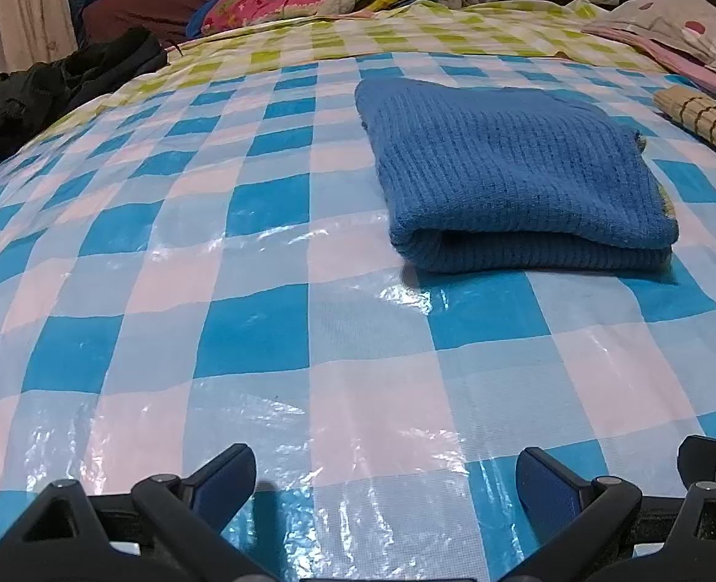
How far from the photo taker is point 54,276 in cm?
26.7

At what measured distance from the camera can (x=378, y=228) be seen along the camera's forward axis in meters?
0.270

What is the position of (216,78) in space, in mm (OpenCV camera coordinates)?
(-228, -344, 657)

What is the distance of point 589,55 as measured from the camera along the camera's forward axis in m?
0.710

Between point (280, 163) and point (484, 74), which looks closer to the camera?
point (280, 163)

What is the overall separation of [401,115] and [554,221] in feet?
0.360

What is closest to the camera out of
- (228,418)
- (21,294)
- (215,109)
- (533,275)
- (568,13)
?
(228,418)

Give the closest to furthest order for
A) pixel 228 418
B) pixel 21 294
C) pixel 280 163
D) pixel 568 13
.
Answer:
pixel 228 418
pixel 21 294
pixel 280 163
pixel 568 13

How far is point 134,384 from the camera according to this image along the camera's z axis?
0.658ft

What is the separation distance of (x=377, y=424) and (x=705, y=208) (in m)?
0.303

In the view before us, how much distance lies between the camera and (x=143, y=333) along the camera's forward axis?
22.7 cm

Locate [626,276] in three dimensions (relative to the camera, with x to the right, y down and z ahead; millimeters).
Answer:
(147, -12, 223)

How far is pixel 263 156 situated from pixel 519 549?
1.105 feet

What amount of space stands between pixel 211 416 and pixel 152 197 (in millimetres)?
216

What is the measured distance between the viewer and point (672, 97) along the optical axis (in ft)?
1.284

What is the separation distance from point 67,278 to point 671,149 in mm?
506

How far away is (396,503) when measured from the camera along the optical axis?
0.148 meters

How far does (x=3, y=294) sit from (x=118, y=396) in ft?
0.570

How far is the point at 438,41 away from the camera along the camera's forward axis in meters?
0.723

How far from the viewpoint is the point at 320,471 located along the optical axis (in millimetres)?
161

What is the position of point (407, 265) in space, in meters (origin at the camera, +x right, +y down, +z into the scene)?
(0.026, -0.014, 0.240)

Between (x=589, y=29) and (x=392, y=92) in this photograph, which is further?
(x=589, y=29)

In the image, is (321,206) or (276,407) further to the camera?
(321,206)
